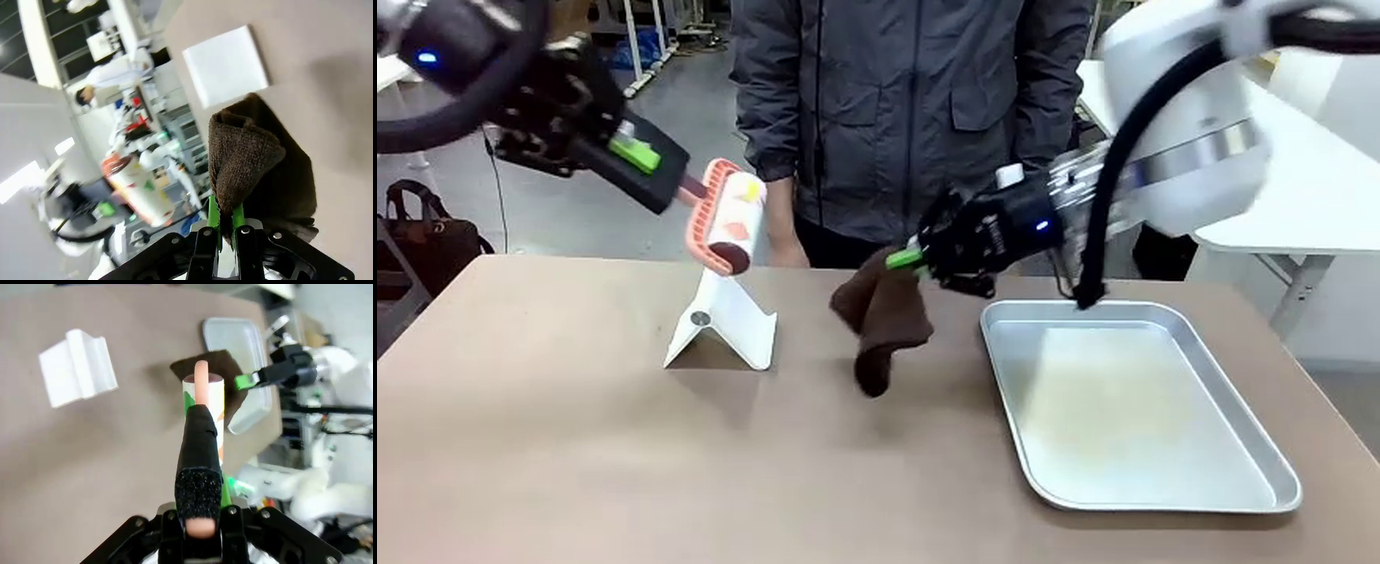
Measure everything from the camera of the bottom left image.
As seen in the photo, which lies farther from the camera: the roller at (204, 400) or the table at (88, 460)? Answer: the table
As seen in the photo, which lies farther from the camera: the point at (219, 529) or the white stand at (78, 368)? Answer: the white stand at (78, 368)
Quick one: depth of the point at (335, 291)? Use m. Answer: 2.202m
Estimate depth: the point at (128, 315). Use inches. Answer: 16.3in
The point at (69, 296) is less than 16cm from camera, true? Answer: no
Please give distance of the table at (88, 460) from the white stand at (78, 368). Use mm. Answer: 187mm
